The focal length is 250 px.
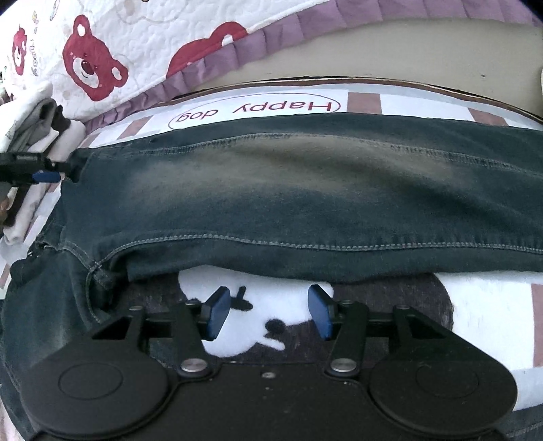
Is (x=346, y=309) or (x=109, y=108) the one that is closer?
(x=346, y=309)

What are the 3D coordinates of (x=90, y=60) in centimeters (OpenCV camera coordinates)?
(-42.5, -42.4, 38.9)

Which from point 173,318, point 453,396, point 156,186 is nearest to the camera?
point 453,396

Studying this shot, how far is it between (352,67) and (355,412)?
43.6 centimetres

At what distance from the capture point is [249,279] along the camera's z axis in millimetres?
182

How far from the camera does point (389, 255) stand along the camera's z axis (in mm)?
154

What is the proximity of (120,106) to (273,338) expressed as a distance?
62.5 cm

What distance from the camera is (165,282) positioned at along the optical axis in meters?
0.182

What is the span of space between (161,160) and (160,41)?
0.327 m

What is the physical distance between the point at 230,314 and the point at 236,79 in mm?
407

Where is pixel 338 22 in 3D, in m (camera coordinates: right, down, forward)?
(0.104, -0.312, 0.263)

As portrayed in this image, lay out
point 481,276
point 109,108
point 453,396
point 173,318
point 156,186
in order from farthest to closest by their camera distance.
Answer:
point 109,108
point 156,186
point 481,276
point 173,318
point 453,396

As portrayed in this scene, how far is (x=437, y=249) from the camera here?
14.6 centimetres

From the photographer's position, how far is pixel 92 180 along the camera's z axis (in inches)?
10.38

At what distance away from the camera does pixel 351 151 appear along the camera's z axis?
7.68 inches

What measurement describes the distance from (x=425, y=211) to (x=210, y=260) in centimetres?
15.8

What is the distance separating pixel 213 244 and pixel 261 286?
0.146 ft

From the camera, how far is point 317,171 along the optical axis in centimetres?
19.7

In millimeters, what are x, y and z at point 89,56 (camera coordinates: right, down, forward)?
(-423, -431, 379)

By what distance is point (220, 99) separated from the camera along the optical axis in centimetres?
37.9

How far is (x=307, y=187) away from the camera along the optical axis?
0.611 feet

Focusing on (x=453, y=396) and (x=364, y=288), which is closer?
(x=453, y=396)

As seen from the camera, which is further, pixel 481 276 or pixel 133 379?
pixel 481 276
